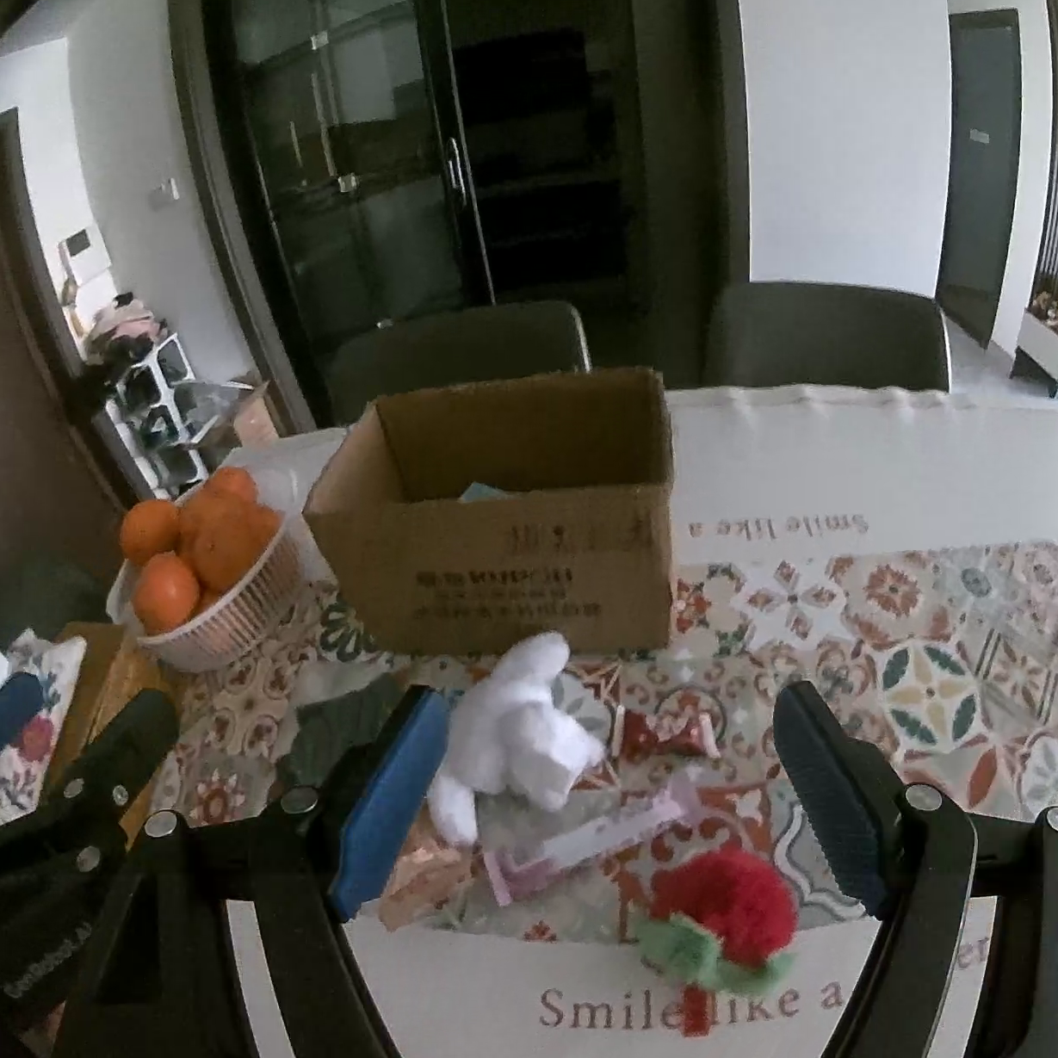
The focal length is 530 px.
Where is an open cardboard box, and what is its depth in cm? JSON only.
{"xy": [506, 525], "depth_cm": 29.2}
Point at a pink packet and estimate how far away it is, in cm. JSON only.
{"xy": [593, 835], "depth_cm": 27.3}
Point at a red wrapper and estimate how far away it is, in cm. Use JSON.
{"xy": [665, 733], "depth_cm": 31.9}
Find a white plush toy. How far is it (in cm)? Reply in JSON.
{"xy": [518, 733], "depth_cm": 28.4}
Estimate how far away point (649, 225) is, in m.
1.342
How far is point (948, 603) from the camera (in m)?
0.379
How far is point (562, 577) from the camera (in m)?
0.321
